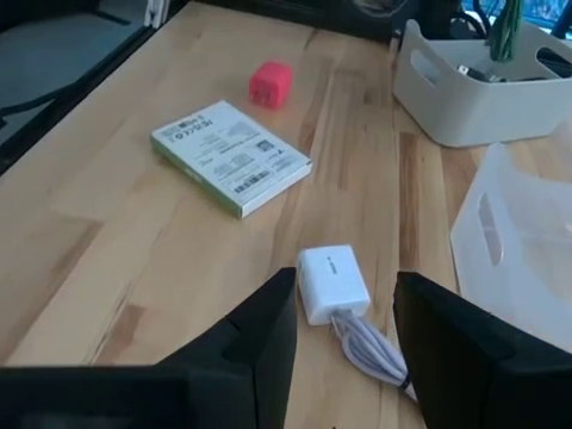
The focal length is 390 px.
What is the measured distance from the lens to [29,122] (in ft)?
1.15

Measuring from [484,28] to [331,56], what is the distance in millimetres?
219

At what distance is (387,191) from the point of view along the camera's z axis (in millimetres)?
350

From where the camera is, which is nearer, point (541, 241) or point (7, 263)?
point (7, 263)

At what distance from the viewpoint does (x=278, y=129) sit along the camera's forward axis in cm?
39.5

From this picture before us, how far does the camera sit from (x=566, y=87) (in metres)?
0.37

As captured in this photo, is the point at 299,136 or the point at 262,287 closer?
the point at 262,287

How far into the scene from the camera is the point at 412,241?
12.24 inches

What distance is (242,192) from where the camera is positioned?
30.8 centimetres

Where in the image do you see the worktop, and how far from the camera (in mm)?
[104,238], 283 mm

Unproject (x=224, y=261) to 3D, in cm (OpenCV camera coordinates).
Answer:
(-4.3, 3.4, 28.1)

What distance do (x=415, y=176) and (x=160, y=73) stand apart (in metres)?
0.30

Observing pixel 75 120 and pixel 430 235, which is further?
pixel 75 120

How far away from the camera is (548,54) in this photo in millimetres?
460

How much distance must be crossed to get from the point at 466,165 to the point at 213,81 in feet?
0.95

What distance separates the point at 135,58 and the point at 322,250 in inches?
13.42

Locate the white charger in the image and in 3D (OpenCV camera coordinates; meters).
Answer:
[330,283], at (0.029, 0.044, 0.246)

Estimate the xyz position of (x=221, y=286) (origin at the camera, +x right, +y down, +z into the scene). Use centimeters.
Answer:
(-4.3, 4.9, 26.7)

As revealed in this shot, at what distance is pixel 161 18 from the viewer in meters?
0.52
